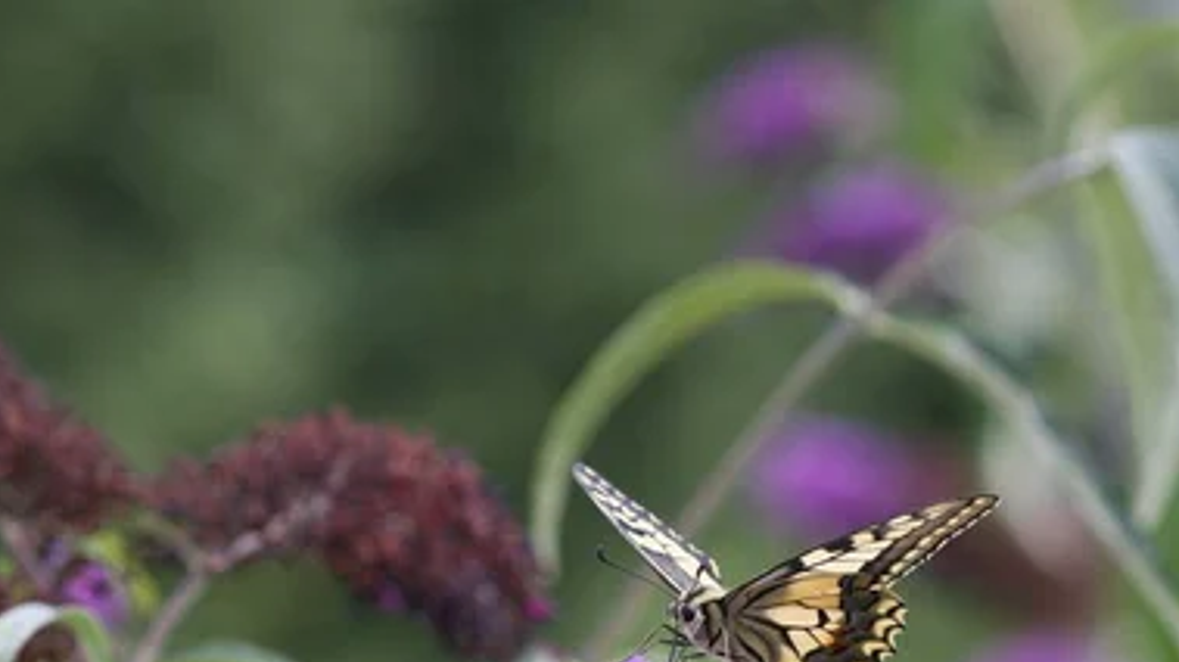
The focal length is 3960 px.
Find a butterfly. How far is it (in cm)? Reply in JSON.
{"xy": [797, 595], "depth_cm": 62.0}
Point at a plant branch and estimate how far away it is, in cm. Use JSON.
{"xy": [897, 293], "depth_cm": 77.1}
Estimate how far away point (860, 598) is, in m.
0.62
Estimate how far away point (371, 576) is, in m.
0.67
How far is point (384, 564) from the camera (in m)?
0.67
